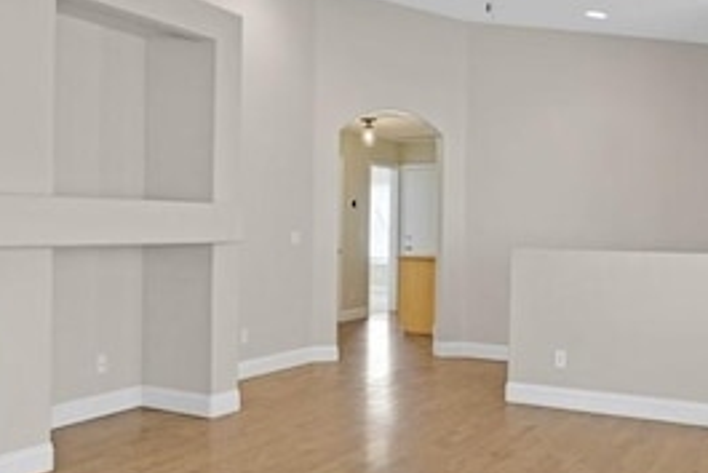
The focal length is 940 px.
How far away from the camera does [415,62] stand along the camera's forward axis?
9.01 metres

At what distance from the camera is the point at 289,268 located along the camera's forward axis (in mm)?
8097

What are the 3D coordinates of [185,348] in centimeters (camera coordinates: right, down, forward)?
(-112, 75, 627)

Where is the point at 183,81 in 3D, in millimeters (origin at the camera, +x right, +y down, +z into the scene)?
(-1129, -1023, 6204)

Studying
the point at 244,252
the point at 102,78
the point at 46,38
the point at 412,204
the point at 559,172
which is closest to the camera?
the point at 46,38

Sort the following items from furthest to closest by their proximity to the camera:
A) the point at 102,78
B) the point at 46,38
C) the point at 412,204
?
the point at 412,204 → the point at 102,78 → the point at 46,38

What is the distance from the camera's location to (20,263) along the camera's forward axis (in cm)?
463

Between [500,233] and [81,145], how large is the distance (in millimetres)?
4609

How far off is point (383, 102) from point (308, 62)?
0.95 meters

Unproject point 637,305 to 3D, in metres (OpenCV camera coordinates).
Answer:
(1.97, 0.48, 6.56)

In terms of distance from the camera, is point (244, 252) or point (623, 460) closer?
point (623, 460)

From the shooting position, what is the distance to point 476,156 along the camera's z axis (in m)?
9.29

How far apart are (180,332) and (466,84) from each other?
4.32m

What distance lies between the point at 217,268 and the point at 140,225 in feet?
3.01

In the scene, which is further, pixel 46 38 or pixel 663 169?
pixel 663 169

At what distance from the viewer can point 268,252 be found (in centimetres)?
780

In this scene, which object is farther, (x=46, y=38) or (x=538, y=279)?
(x=538, y=279)

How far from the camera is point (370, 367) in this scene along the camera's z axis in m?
8.42

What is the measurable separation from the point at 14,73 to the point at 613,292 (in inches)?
166

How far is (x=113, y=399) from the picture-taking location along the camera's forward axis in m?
6.23

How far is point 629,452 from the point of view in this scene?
5497 millimetres

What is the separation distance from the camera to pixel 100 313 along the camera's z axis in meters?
6.11

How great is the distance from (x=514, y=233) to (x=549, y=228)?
0.34 m
